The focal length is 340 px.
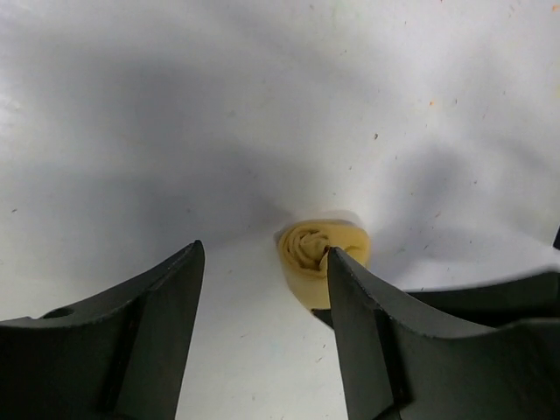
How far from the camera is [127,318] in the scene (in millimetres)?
76

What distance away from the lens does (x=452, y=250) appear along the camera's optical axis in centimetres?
29.9

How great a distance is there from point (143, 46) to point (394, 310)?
0.120 metres

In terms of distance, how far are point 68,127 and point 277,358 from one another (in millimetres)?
198

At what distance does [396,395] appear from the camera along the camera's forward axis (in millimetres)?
66

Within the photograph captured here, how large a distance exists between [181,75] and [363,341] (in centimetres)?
11.4

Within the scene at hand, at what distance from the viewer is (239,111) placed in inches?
5.90

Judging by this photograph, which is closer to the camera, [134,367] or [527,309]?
[134,367]

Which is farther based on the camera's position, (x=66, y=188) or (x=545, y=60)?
(x=545, y=60)

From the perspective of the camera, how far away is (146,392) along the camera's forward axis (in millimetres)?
88

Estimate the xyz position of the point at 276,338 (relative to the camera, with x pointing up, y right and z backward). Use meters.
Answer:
(-0.086, -0.002, -0.234)

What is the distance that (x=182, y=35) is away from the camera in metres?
0.126

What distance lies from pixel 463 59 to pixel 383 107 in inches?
2.44

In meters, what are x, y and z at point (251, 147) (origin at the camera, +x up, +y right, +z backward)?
(0.030, -0.013, -0.161)

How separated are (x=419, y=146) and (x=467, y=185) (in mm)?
77

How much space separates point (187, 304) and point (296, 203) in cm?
8.7

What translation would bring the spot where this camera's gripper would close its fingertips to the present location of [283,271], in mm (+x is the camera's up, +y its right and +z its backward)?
(-18, 9, -58)

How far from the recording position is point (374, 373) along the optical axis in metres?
0.079

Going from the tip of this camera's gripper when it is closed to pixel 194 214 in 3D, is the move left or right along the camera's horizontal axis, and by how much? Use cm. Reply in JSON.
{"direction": "left", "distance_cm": 3.4}

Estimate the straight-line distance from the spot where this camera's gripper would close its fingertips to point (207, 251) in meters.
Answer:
0.040

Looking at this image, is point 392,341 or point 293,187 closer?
point 392,341

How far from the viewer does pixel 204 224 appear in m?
0.167

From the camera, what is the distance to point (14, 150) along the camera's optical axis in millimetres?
118

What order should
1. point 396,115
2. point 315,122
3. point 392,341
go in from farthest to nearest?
point 396,115 → point 315,122 → point 392,341

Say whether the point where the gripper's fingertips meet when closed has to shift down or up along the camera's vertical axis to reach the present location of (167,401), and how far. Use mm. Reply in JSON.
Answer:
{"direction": "down", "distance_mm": 40}

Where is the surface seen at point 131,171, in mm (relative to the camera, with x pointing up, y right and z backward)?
(17, -60, -140)

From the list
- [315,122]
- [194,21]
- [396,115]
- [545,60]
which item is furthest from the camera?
[545,60]
